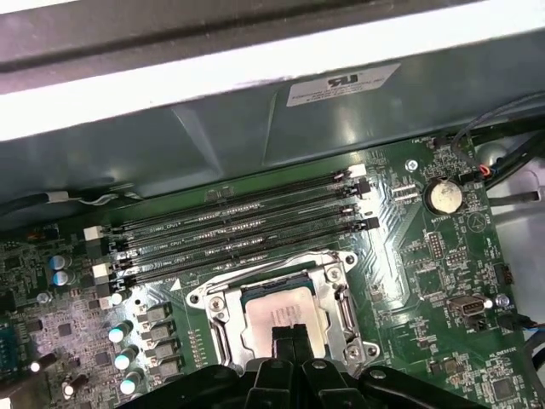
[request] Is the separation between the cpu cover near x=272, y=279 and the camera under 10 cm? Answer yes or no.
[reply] no
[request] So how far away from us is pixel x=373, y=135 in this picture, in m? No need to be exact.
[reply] approximately 0.18 m
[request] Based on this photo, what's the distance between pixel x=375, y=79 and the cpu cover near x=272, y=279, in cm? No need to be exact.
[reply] approximately 13 cm
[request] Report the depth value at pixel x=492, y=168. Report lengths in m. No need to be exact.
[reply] approximately 0.22 m
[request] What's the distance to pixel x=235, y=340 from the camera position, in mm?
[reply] approximately 190 mm
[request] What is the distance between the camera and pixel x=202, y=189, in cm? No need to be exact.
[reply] approximately 20 cm
